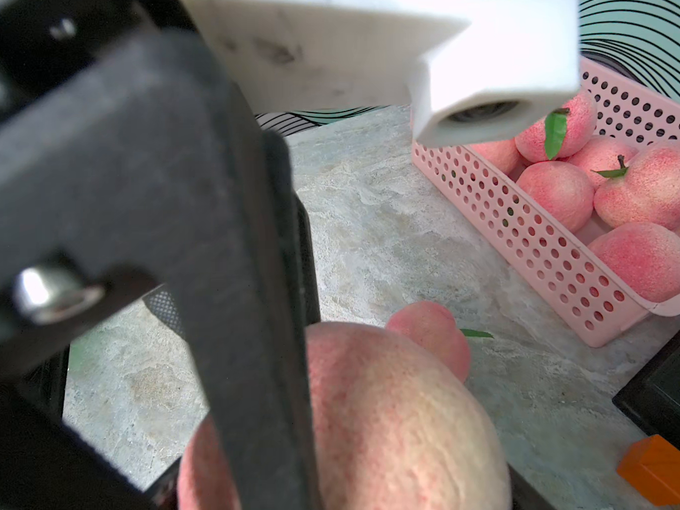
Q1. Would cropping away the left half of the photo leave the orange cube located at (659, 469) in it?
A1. yes

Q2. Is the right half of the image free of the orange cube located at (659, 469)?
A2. no

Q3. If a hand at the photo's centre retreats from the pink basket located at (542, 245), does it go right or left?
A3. left

